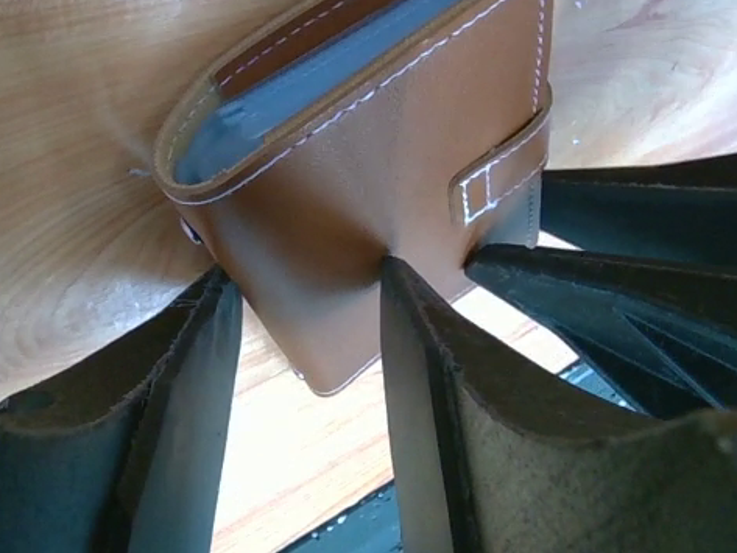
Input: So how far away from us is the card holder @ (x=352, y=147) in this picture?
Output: Around 11.2 centimeters.
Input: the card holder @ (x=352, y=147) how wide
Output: Around 7.4 centimeters.
